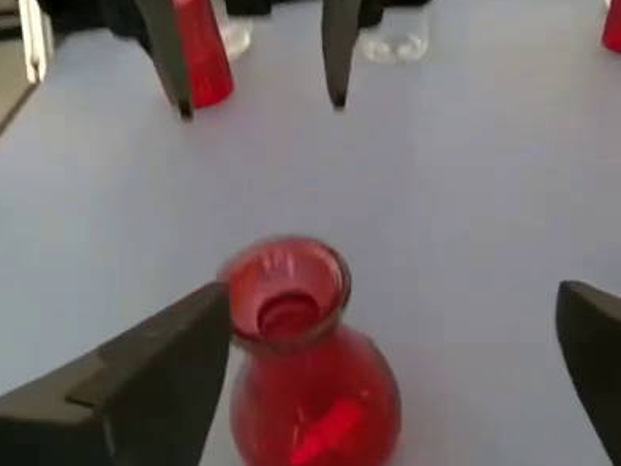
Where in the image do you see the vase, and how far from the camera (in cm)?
[308,389], 16.1 cm

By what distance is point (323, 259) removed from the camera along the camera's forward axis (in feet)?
0.496

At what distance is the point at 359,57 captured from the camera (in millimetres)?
449

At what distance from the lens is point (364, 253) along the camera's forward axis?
0.293 m

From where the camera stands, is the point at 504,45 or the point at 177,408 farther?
the point at 504,45

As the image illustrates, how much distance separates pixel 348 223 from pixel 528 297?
11.1 centimetres

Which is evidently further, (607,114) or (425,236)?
(607,114)

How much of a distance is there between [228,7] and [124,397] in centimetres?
21.7

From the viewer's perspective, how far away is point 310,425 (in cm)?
16.5

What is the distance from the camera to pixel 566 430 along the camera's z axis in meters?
0.208

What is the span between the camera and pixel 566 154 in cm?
32.2

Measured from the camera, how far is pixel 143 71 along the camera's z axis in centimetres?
49.3

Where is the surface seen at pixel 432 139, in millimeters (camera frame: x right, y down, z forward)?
(86, -66, 354)

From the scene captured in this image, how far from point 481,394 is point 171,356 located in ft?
0.603

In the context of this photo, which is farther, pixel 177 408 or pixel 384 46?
pixel 384 46

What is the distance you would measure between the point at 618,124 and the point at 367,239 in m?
0.196

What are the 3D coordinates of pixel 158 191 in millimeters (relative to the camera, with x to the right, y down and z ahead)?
(-104, -29, 362)

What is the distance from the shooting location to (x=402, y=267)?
28.1 cm
